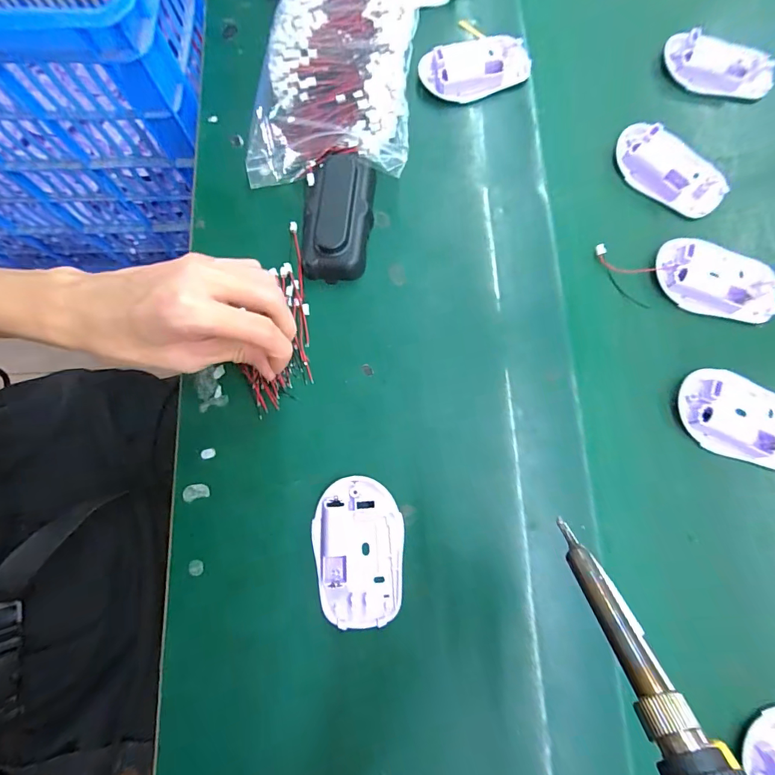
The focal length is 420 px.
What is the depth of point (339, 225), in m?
0.32
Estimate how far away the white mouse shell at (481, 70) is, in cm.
37.1
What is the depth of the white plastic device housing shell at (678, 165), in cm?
34.5
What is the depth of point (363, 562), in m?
0.28
